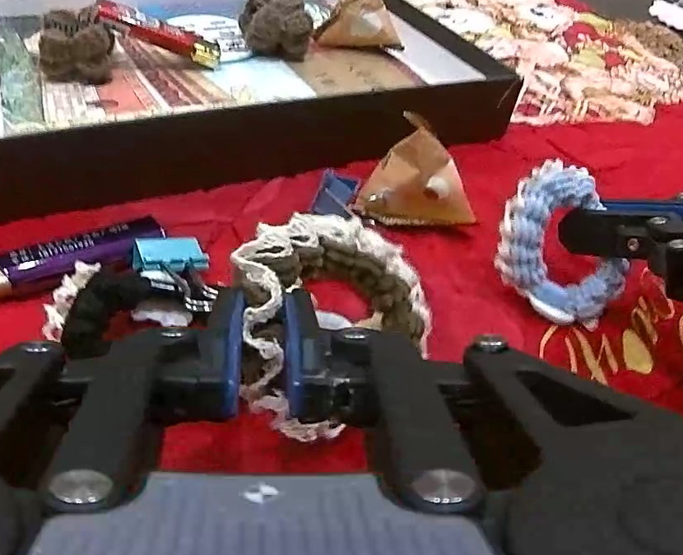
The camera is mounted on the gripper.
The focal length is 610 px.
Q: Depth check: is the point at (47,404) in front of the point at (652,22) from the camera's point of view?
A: Yes
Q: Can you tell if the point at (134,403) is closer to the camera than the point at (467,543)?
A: No
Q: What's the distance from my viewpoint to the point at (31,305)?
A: ~21.0 cm
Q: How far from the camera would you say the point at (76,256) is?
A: ~22.0 cm
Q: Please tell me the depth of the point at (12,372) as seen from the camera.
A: ~8.4 cm
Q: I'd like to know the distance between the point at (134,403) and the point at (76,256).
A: ~16.1 cm
